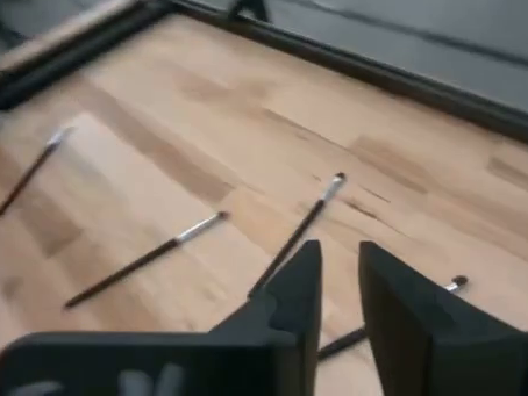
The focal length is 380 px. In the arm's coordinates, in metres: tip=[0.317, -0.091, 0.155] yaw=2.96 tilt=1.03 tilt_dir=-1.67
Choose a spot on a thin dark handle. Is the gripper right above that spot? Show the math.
Thin dark handle: at (171, 243)
Where the gripper would land: (357, 381)
Offset right in the image ≈ -0.154 m
Offset up in the image ≈ 0.116 m
Image right, in the arm's axes = (cos(yaw), sin(yaw)) = (cos(2.96), sin(2.96)) = (-0.984, 0.181)
Image up, in the arm's axes = (-sin(yaw), cos(yaw)) = (-0.181, -0.984)
Move = offset right * image right + offset up * image up = -0.154 * (-0.984, 0.181) + 0.116 * (-0.181, -0.984) = (0.131, -0.142) m
Target = tip + move = (0.317, -0.091) + (0.131, -0.142) = (0.448, -0.233) m
Length of the move = sqrt(0.131^2 + (-0.142)^2) = 0.193 m
Lined up (within 0.02 m)? 0.193 >= 0.02, so no
